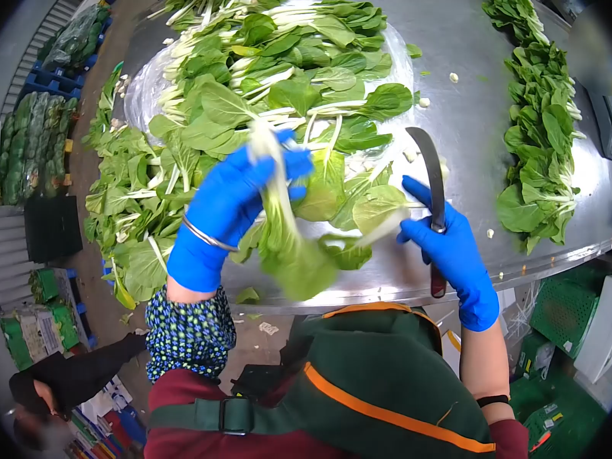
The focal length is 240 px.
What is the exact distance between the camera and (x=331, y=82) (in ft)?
1.340

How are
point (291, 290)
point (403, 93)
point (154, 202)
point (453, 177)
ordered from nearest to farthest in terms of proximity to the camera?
point (291, 290)
point (403, 93)
point (453, 177)
point (154, 202)

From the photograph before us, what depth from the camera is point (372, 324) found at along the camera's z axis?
0.359 meters

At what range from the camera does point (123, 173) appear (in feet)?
1.470

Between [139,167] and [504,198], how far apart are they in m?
0.824

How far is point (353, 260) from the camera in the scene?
40.9cm

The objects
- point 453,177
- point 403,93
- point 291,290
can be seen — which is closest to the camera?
point 291,290

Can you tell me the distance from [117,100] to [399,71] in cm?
87.6

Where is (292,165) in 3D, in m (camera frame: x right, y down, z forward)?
(-0.012, -0.058, 0.208)

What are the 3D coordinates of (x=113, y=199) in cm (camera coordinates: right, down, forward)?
(-47.0, -7.3, 42.7)

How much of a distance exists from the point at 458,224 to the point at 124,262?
0.769 meters

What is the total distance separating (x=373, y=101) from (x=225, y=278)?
468mm

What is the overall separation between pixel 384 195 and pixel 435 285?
0.193 metres

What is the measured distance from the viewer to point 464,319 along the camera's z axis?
21.9 centimetres

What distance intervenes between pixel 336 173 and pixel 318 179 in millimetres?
36

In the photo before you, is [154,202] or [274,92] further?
[154,202]

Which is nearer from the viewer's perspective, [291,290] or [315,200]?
[291,290]

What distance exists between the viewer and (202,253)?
0.667ft

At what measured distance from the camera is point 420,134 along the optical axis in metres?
0.179

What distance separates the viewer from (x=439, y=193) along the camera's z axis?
20.3cm

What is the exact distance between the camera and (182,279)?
0.208m

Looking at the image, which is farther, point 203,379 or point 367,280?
point 367,280

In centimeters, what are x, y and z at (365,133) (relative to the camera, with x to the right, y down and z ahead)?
(11.6, -18.3, 41.5)
